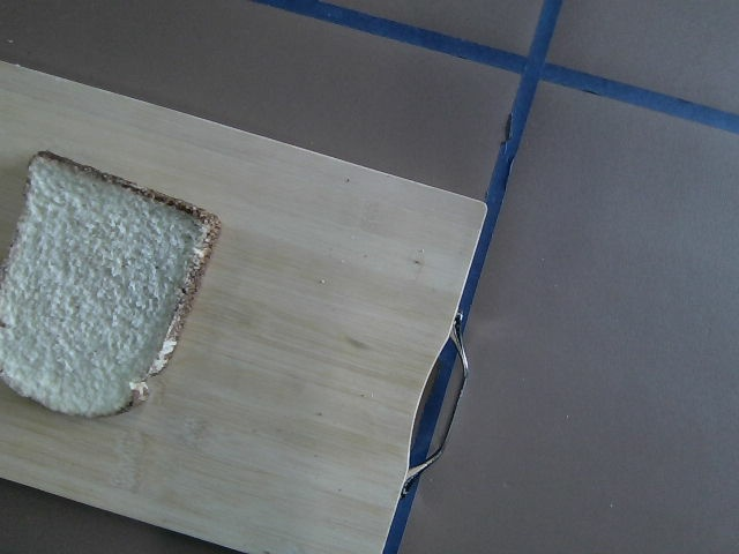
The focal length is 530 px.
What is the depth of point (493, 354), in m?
0.32
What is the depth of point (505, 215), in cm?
32.0
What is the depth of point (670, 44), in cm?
31.3
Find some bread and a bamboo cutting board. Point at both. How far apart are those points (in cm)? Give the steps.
Bread: pixel (101, 271), depth ≈ 31.5 cm
Bamboo cutting board: pixel (266, 444), depth ≈ 31.8 cm
Difference across the image ≈ 14.2 cm
Depth difference = 31.8 - 31.5 = 0.3 cm
Distance = sqrt(difference across the image^2 + depth difference^2) = sqrt(14.2^2 + 0.3^2) = 14.2 cm
